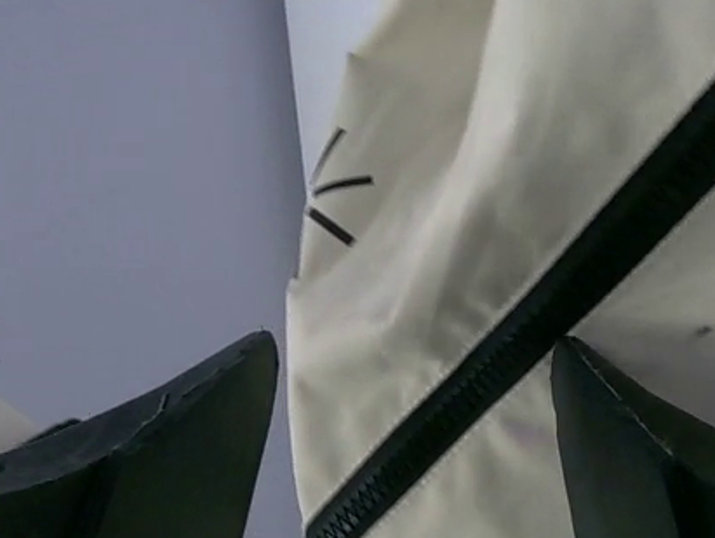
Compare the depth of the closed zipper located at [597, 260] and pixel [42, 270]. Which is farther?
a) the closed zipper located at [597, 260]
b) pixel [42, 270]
b

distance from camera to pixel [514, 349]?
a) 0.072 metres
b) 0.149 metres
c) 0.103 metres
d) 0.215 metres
b

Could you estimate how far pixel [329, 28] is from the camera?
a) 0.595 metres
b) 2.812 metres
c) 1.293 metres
a

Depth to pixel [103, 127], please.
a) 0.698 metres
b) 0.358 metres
a

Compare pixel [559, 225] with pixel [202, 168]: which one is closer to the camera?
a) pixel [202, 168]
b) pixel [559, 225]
b

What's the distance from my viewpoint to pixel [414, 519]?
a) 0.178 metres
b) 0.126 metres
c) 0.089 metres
a

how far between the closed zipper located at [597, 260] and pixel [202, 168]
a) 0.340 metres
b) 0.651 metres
b

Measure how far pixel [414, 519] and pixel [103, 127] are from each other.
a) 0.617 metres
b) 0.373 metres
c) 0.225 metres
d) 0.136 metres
a

